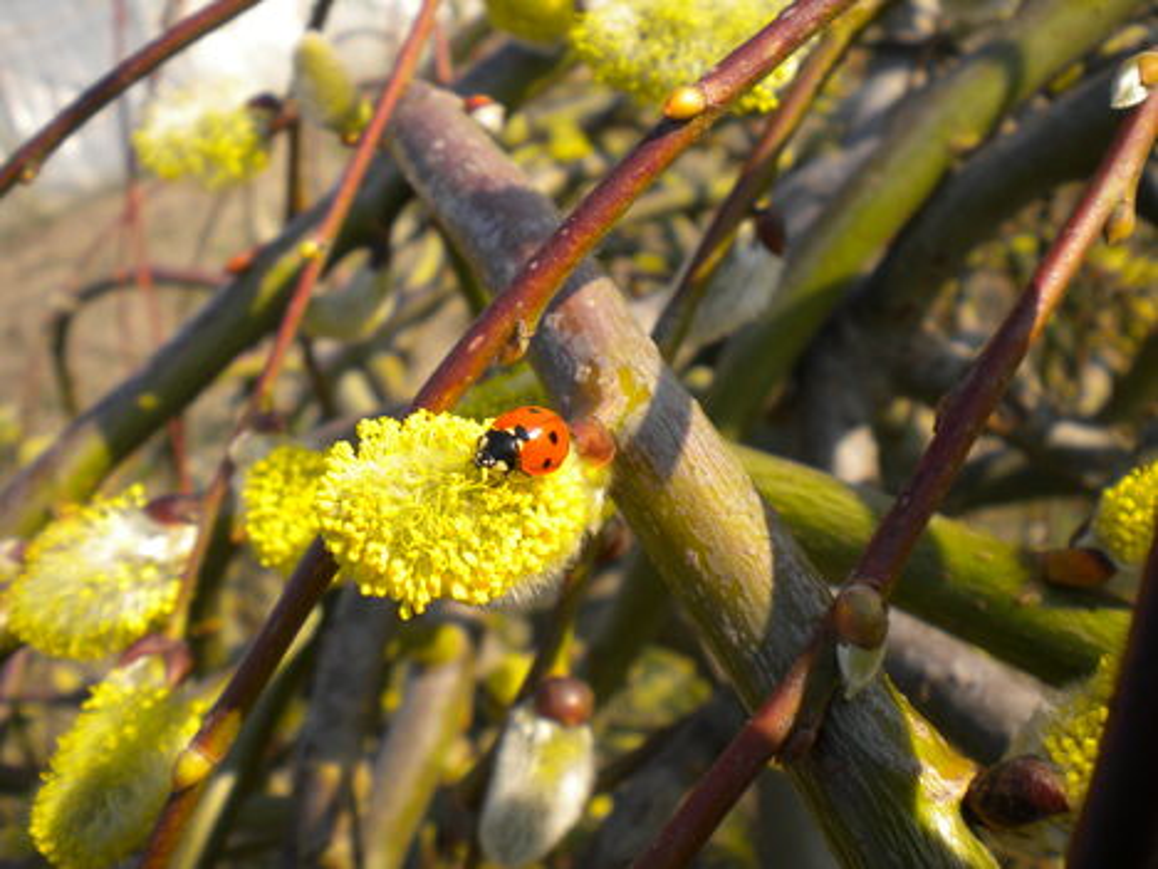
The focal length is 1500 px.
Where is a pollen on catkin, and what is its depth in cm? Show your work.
Location: (449, 516)
Edges: (315, 501), (585, 531)
Size in the image = √((585 - 315)² + (531 - 501)²) = 272 px
Physical size ≈ 2.0 cm
Depth = focal length · physical size / size in the image = 1500 · 2.0 / 272 = 11.0 cm
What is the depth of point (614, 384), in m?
0.125
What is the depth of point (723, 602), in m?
0.120
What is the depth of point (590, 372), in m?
0.127
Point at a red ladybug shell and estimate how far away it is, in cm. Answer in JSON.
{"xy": [525, 441], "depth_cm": 10.9}
